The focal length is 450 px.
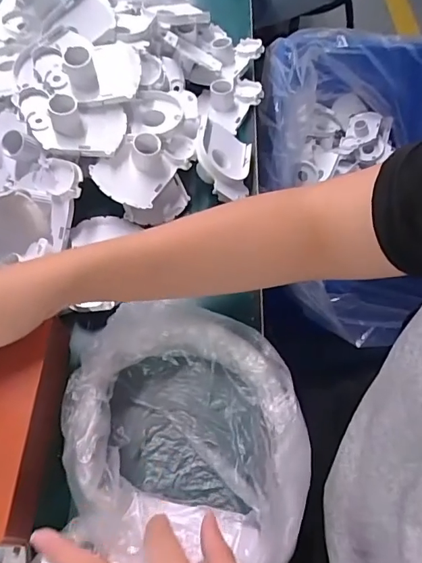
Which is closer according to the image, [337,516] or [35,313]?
[35,313]

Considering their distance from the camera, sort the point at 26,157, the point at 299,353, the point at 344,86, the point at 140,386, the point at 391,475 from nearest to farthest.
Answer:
the point at 391,475 < the point at 140,386 < the point at 26,157 < the point at 299,353 < the point at 344,86

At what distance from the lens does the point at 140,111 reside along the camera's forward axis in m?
0.461

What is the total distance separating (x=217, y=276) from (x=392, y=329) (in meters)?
0.390

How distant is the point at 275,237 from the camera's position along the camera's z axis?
13.50 inches

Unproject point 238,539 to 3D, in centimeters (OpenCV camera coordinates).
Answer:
(1.7, 16.1, 28.5)

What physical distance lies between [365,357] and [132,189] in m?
0.418

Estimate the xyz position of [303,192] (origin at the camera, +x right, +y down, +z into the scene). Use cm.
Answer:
(7.2, -6.9, 35.1)

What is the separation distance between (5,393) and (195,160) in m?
0.276

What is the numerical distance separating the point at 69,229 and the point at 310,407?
1.335 feet

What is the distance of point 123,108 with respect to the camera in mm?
445

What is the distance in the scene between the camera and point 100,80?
43.6 centimetres

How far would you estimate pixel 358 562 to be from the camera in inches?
13.08

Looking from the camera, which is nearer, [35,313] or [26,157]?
[35,313]

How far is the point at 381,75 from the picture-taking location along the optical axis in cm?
86.1

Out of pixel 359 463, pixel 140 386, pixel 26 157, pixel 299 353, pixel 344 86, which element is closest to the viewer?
pixel 359 463

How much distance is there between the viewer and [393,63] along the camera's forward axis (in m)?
0.846

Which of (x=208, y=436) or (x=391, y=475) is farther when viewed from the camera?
(x=208, y=436)

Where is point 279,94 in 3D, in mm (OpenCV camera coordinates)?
(120, -324, 783)

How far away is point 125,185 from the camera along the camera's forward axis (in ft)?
1.420

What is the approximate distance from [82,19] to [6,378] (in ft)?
1.233

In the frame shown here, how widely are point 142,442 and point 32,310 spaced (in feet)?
0.435

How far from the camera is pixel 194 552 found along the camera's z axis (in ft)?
0.927
